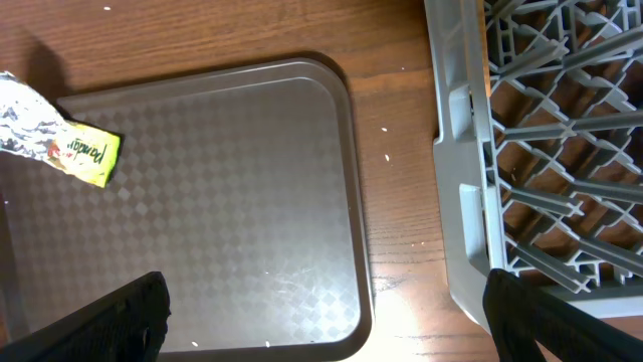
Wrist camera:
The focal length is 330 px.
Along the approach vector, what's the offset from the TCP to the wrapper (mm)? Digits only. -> 238
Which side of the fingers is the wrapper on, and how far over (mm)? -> left: 265
